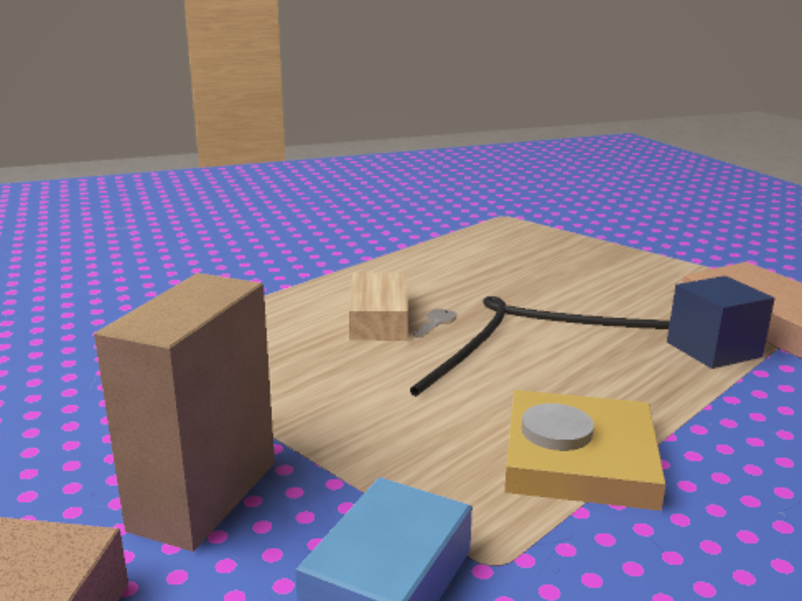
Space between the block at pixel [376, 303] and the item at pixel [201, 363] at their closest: 0.14 metres
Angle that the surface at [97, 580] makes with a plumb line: 0°
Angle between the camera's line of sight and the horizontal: 23°
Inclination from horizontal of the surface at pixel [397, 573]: 0°
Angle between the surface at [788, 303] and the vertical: 90°
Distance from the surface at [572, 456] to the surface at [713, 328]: 0.17 metres
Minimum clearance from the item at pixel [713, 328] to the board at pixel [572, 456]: 0.09 metres
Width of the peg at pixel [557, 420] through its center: 0.03 metres
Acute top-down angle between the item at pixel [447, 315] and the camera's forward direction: 29°
